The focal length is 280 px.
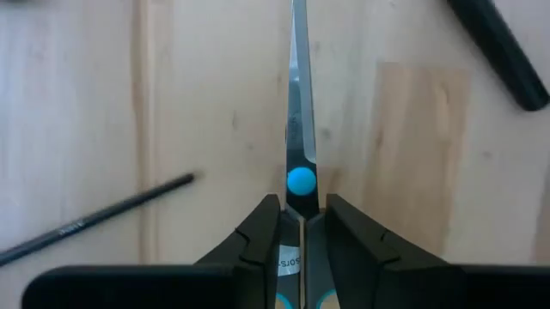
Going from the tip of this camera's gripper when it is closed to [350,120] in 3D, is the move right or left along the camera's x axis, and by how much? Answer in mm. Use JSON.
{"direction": "right", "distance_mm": 22}

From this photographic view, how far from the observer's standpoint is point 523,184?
129 millimetres

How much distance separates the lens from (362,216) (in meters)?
0.084

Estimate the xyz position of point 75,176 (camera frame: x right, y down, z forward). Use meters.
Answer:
(-0.088, 0.008, 0.121)

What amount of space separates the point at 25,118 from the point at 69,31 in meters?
0.041

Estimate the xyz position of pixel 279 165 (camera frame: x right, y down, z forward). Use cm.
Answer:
(0.1, 0.3, 12.3)

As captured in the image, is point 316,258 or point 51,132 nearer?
point 316,258

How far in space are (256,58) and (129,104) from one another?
5.7 centimetres

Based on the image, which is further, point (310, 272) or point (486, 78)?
point (486, 78)

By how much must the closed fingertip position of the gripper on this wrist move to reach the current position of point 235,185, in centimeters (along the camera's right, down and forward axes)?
(-2.9, -0.6, 1.4)

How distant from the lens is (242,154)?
12.2 cm

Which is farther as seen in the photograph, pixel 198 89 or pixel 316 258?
pixel 198 89

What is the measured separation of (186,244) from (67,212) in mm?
54

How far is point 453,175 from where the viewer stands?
0.419 feet

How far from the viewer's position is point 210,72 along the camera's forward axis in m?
0.117

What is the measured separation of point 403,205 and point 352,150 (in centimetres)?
3.6

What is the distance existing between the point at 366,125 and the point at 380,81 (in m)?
0.020

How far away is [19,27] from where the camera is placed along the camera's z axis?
111 mm

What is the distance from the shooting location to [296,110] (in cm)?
9.8

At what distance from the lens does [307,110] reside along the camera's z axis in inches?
3.85

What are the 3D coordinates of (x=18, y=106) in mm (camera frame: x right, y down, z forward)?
(-108, -21, 115)

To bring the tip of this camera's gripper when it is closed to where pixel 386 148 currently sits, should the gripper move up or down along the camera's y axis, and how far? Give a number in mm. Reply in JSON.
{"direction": "up", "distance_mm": 23}

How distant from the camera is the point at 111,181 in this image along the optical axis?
12.1 centimetres

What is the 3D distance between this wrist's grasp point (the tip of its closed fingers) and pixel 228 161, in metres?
0.038
